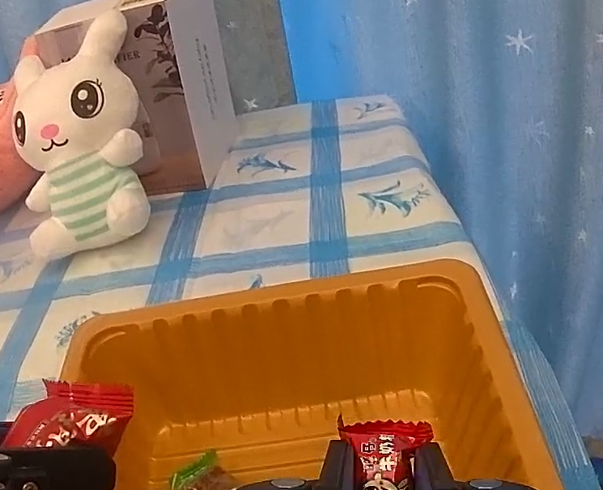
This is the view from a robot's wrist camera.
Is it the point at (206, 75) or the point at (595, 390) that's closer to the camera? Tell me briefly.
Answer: The point at (206, 75) is closer.
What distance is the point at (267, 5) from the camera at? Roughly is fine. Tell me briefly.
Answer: It's 26 inches away.
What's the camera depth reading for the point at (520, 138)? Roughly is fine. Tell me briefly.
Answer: The depth is 26 inches.
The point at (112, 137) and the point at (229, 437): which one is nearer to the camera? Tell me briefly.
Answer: The point at (229, 437), I think.
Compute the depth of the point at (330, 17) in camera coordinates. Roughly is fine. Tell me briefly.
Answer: 27 inches, roughly.
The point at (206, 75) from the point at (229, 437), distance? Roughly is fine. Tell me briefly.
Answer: roughly 15 inches
